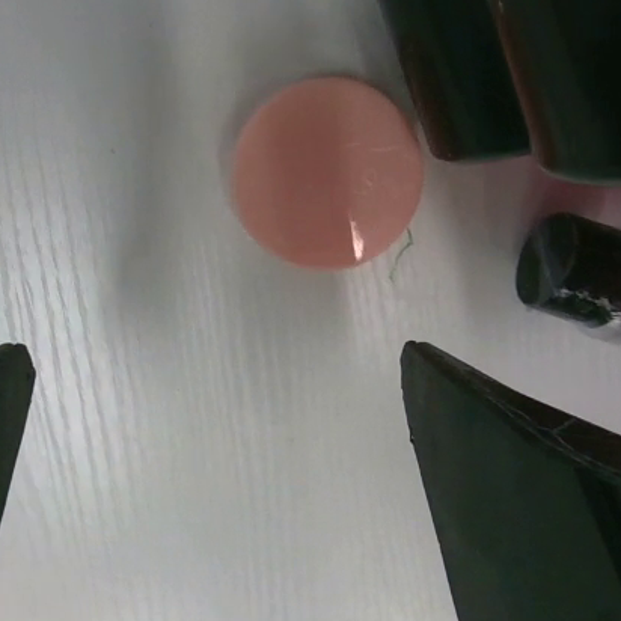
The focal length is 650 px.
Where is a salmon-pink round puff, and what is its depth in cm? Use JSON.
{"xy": [326, 163], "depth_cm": 18.4}
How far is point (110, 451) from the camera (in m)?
0.221
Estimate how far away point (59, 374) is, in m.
0.215
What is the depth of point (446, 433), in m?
0.120
